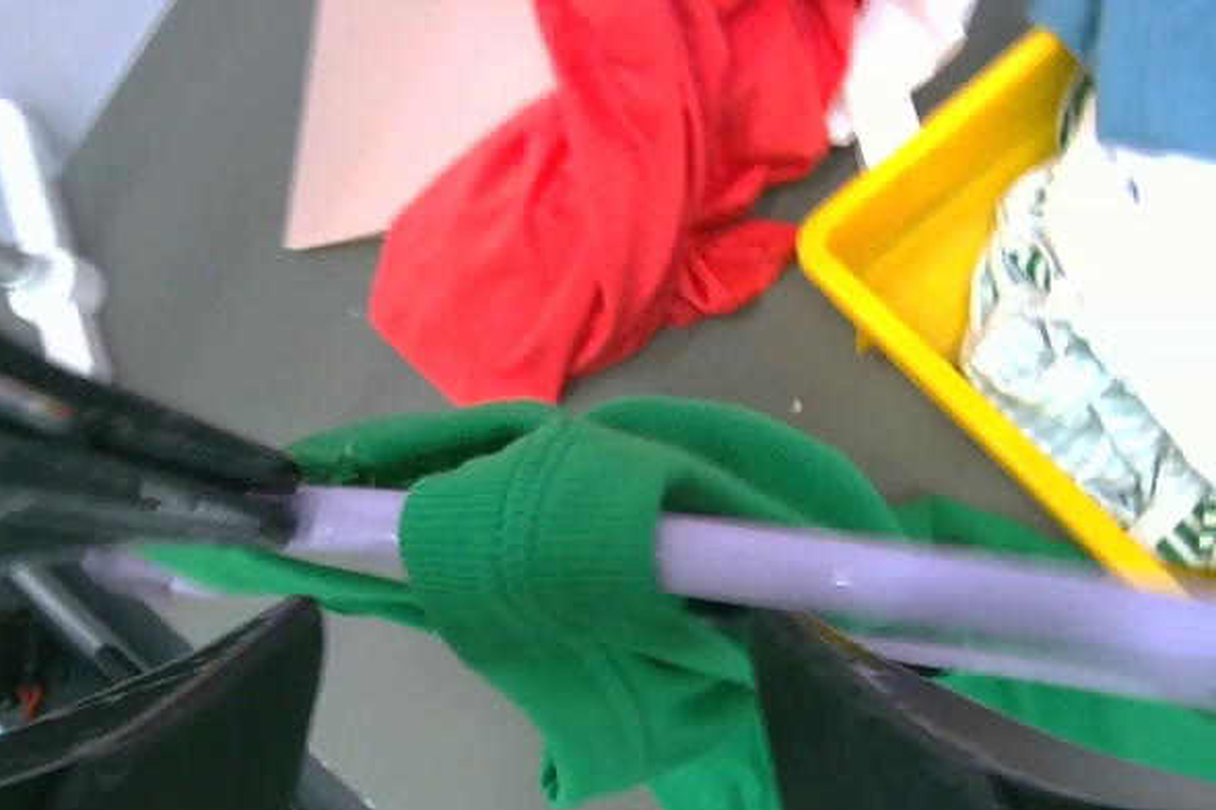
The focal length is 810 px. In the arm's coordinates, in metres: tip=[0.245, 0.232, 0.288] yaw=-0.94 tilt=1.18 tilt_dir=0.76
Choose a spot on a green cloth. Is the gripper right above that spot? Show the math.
Green cloth: pixel (536, 503)
Spot straight below the gripper: (536, 611)
Error right in the picture ≈ 0.009 m
Error up in the picture ≈ 0.012 m
Picture right, in the arm's axes = (cos(yaw), sin(yaw)) = (cos(-0.94), sin(-0.94)) = (0.590, -0.808)
Picture up, in the arm's axes = (-sin(yaw), cos(yaw)) = (0.808, 0.590)
Move = error right × picture right + error up × picture up = 0.009 × (0.590, -0.808) + 0.012 × (0.808, 0.590) = (0.015, 0.000) m
Goal = tip + move = (0.245, 0.232) + (0.015, 0.000) = (0.260, 0.232) m
Distance to move = √(0.015² + 0.000²) = 0.015 m
Lined up (within 0.02 m)? 0.015 < 0.02, so yes
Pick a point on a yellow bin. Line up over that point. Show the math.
Yellow bin: pixel (893, 246)
Spot straight below the gripper: (536, 611)
Error right in the picture ≈ 0.110 m
Error up in the picture ≈ 0.219 m
Picture right, in the arm's axes = (cos(yaw), sin(yaw)) = (cos(-0.94), sin(-0.94)) = (0.590, -0.808)
Picture up, in the arm's axes = (-sin(yaw), cos(yaw)) = (0.808, 0.590)
Move = error right × picture right + error up × picture up = 0.110 × (0.590, -0.808) + 0.219 × (0.808, 0.590) = (0.242, 0.040) m
Goal = tip + move = (0.245, 0.232) + (0.242, 0.040) = (0.487, 0.272) m
Distance to move = √(0.242² + 0.040²) = 0.245 m
Lined up already (within 0.02 m)? 0.245 ≥ 0.02, so no
